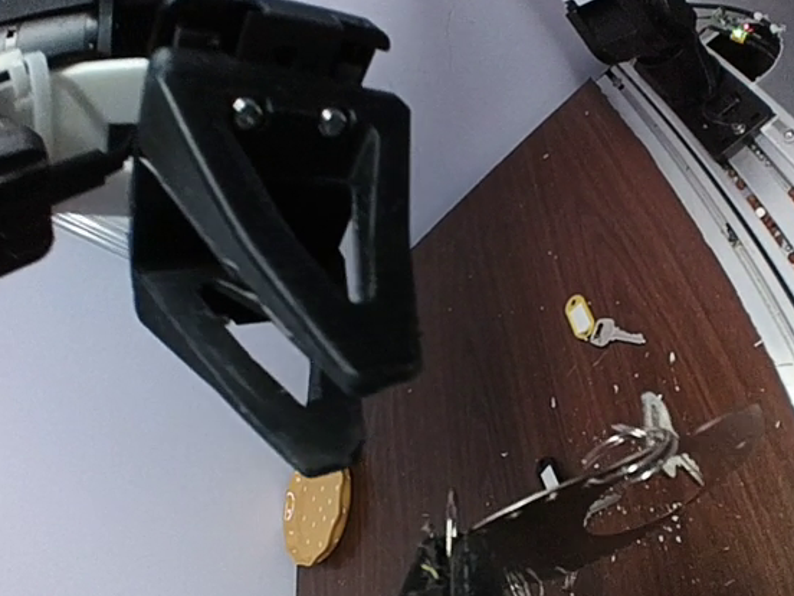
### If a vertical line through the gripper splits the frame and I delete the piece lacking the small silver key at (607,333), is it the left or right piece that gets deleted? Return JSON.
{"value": "left"}

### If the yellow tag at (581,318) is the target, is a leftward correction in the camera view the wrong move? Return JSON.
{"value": "yes"}

